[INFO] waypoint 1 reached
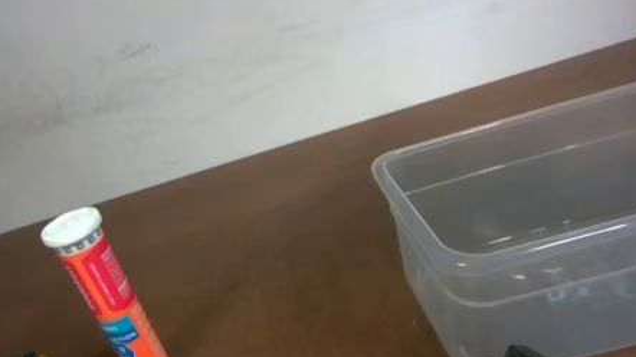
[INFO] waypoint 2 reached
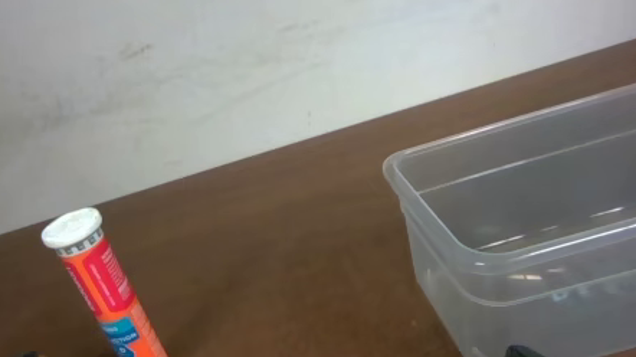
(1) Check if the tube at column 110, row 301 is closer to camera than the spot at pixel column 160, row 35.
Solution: yep
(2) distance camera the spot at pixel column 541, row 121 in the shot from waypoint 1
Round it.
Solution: Estimated at 33 centimeters.
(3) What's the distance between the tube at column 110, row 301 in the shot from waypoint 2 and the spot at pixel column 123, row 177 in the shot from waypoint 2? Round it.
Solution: About 37 centimeters, straight-line.
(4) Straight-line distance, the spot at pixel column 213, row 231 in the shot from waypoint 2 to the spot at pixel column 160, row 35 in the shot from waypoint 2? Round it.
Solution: I'd say 25 centimeters.
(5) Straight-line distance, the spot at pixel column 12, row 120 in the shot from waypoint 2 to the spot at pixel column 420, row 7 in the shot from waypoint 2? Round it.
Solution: approx 52 centimeters
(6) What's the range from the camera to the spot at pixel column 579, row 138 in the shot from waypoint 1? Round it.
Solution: Roughly 35 centimeters from the viewpoint.
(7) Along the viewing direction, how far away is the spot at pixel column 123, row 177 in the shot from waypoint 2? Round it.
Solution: The depth is 60 centimeters.
